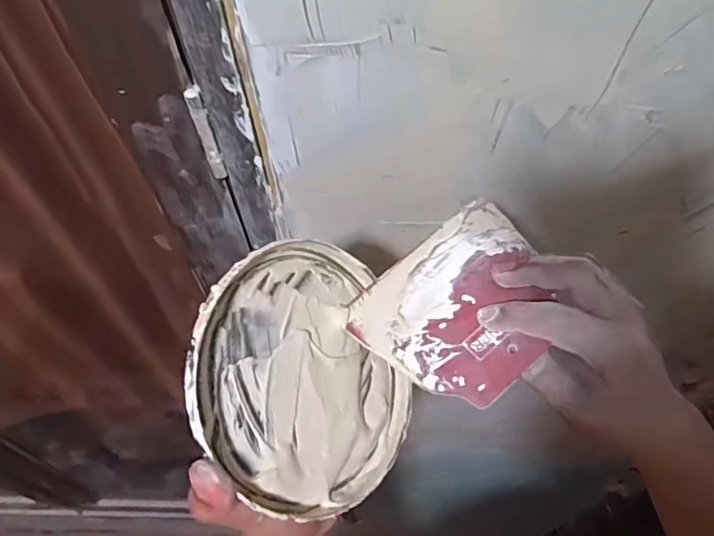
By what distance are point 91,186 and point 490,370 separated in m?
0.765

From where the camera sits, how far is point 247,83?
38.8 cm

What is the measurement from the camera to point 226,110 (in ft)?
1.331

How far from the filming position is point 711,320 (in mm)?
605

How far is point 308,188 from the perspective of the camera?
46.6cm

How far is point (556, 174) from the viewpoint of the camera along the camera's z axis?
42.7 cm

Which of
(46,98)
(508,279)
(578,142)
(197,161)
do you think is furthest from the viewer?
(46,98)

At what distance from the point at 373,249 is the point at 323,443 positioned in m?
0.254

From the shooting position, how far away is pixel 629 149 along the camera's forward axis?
0.403 meters

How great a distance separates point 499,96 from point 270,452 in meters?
0.282

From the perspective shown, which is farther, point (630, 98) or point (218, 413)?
point (630, 98)

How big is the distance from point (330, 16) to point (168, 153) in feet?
0.629

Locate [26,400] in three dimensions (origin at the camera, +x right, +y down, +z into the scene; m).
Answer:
(-0.751, 0.302, 1.262)

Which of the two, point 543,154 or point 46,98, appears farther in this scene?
point 46,98

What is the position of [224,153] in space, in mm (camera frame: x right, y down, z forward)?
(-107, -93, 440)

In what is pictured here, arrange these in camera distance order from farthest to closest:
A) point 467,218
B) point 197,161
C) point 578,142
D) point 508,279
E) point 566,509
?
1. point 566,509
2. point 197,161
3. point 578,142
4. point 467,218
5. point 508,279

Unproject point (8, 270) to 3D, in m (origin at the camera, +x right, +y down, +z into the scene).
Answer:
(-0.686, 0.005, 1.096)

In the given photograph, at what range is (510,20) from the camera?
33.2 cm

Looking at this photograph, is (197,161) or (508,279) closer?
(508,279)

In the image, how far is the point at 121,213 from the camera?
90.0 cm

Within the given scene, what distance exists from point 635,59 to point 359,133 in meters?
0.202

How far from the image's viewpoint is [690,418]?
0.320 meters

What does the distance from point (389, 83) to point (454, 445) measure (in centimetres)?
125.2
